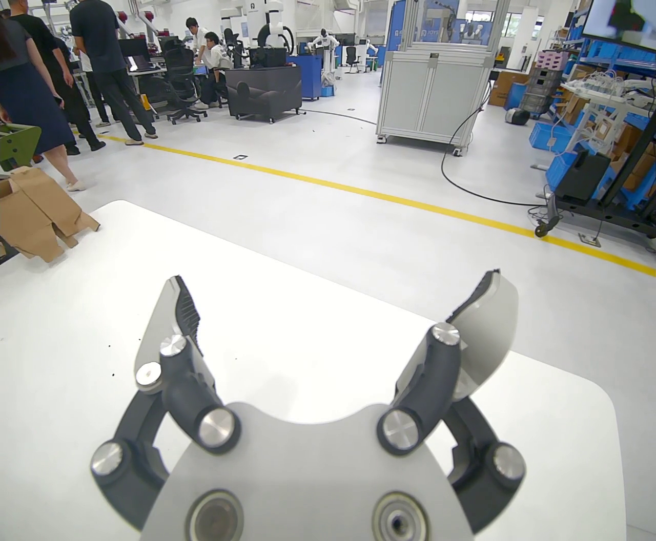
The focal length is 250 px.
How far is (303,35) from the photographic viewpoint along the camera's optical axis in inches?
176.98

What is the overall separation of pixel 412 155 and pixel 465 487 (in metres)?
2.79

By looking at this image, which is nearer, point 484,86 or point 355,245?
point 355,245

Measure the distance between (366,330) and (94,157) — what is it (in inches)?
138.39

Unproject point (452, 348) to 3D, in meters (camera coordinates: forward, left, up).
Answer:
(0.072, -0.040, -0.026)

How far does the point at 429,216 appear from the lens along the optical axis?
163.8 centimetres

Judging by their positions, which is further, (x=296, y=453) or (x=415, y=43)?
(x=415, y=43)

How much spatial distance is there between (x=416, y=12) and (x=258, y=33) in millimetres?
1675

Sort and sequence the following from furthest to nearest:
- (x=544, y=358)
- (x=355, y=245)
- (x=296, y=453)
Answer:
(x=355, y=245) > (x=544, y=358) > (x=296, y=453)

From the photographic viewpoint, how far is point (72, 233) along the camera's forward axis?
0.48 m

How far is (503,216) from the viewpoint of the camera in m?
1.65

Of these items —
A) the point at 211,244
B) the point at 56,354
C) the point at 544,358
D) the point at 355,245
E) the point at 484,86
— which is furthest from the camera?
the point at 484,86

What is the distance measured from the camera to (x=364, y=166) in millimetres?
2236

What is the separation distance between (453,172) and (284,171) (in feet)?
5.03

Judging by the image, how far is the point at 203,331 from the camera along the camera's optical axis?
34.1 cm

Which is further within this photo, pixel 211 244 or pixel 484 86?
pixel 484 86

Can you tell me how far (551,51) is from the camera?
11.266ft

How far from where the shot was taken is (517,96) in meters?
3.94

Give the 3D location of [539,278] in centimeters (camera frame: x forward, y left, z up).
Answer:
(120.7, -114.7, -9.1)

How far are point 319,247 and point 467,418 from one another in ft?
4.36

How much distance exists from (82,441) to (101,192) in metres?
2.35

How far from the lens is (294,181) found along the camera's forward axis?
2.02 meters

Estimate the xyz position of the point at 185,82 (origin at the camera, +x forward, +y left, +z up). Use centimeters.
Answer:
(272.1, 156.2, 207.1)
